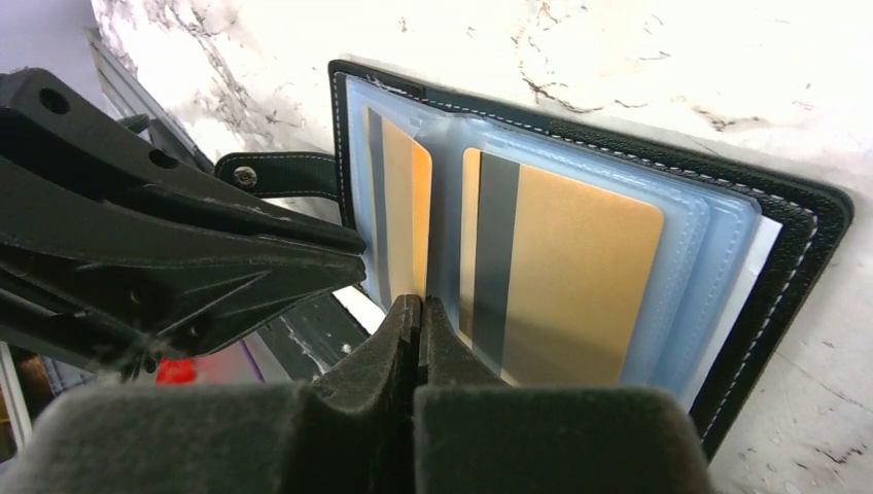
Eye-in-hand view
(1) Tell me how far the end effector's fingertips are from the gold credit card at 559,237. Tell me briefly.
Solution: 0.058 m.
(2) Measure the sideways offset of the card holder at 780,216 from the jaws. Tell me briefly.
Solution: Around 0.066 m to the right.
